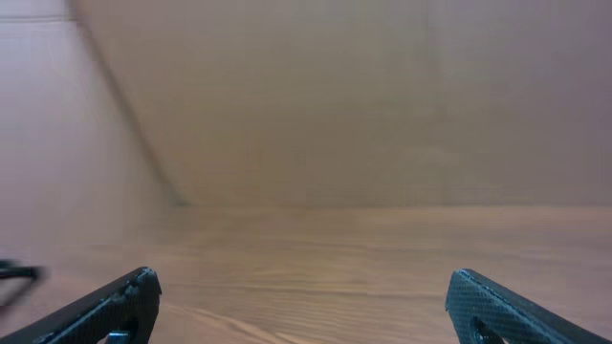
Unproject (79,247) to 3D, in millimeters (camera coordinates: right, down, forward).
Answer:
(-648, 221, 890)

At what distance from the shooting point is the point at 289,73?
2.191ft

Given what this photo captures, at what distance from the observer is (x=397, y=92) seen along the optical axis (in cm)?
57.6

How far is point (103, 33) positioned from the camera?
2.948ft

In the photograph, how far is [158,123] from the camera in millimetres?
949

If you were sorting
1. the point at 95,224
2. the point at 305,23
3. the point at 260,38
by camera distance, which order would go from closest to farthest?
the point at 305,23 < the point at 260,38 < the point at 95,224

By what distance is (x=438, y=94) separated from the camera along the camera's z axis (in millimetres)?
542

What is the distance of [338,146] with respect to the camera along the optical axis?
0.676m

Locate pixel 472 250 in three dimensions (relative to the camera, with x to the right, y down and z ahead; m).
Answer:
(0.254, 0.120, 0.462)

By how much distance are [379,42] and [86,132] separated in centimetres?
86.5

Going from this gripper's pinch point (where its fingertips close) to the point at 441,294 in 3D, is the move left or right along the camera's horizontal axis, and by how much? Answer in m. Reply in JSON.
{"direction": "right", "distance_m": 0.176}

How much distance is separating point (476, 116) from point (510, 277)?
267mm

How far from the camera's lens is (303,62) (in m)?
0.644

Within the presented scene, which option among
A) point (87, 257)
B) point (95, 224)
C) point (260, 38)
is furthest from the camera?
point (95, 224)

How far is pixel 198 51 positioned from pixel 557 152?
0.766 m

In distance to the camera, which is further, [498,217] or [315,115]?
[315,115]

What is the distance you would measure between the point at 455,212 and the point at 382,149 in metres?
0.182

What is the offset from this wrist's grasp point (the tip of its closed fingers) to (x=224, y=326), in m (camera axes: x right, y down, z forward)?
(-0.111, 0.184, 0.338)

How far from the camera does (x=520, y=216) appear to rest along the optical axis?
0.517m

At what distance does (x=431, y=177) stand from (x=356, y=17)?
13.05 inches

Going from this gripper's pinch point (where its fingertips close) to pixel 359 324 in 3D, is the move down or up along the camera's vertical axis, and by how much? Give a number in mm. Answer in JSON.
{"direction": "down", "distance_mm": 154}

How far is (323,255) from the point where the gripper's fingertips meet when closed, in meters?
0.472

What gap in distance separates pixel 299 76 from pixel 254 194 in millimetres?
356

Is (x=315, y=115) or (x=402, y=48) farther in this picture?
(x=315, y=115)

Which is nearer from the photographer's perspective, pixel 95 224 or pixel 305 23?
pixel 305 23

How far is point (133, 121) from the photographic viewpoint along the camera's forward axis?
1007 millimetres

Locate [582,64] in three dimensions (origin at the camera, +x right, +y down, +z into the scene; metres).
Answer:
(0.397, -0.151, 0.437)
